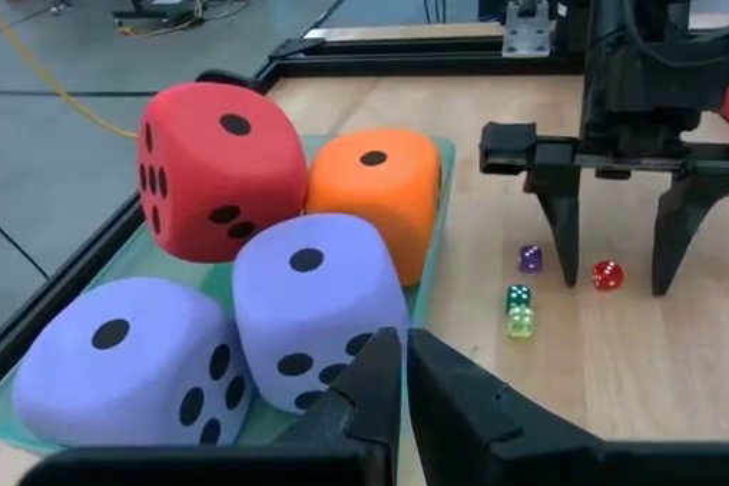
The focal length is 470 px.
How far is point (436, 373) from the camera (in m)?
0.081
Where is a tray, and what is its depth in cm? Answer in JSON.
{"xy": [142, 260], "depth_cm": 36.4}
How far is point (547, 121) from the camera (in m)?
0.443
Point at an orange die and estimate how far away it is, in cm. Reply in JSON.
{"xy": [374, 174], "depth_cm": 27.1}
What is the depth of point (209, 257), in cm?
26.3
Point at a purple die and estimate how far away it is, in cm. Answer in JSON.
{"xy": [317, 287], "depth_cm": 21.2}
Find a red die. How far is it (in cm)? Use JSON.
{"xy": [221, 158], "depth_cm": 24.0}
